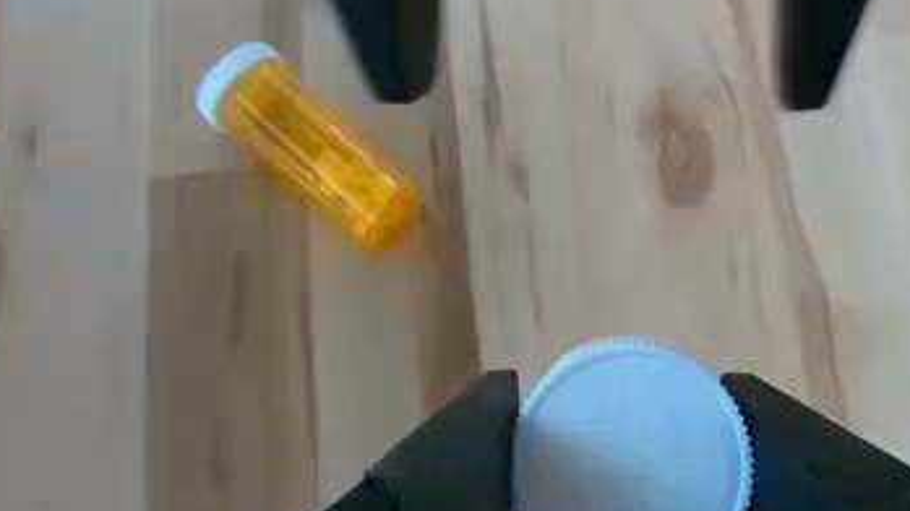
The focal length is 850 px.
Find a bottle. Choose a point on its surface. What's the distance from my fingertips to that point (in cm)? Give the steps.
Where the fingertips would meet: at (634, 415), depth ≈ 11.0 cm
Bottle: at (256, 105), depth ≈ 22.2 cm
Forward = object depth - fingertip depth = 22.2 - 11.0 = 11.2 cm
Right of the fingertips ≈ -8.9 cm
Down from the fingertips ≈ -6.2 cm
Total distance = √(forward² + right² + down²) = √(11.2² + (-8.9)² + (-6.2)²) = 15.6 cm
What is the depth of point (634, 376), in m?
0.092
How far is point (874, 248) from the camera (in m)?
0.242
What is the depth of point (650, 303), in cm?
23.3
